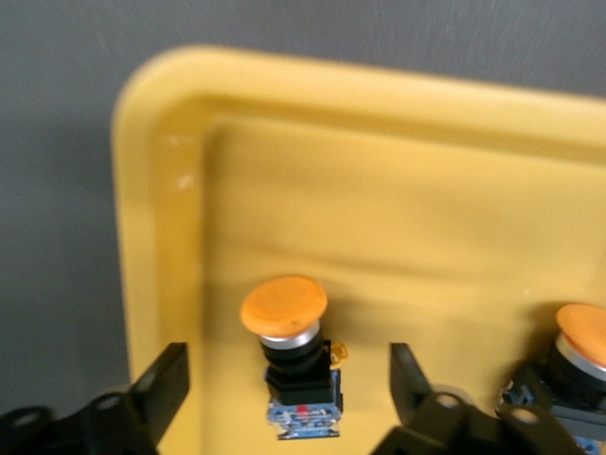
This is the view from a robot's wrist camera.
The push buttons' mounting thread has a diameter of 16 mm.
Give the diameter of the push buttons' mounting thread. 16 mm
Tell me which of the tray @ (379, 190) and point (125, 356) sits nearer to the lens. the tray @ (379, 190)
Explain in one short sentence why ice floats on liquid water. Ice floats because it is less dense than liquid water.
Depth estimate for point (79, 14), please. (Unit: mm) approx. 151 millimeters
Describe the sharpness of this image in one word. Blurry
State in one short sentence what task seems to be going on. A gripper seems to be positioned to pick up a push button from a tray.
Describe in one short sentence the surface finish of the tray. The tray has a smooth, slightly shiny surface with no printed pattern.
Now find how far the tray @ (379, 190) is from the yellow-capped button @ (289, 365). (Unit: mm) approx. 90 millimeters
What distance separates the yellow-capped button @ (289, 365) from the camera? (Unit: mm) approx. 167 millimeters
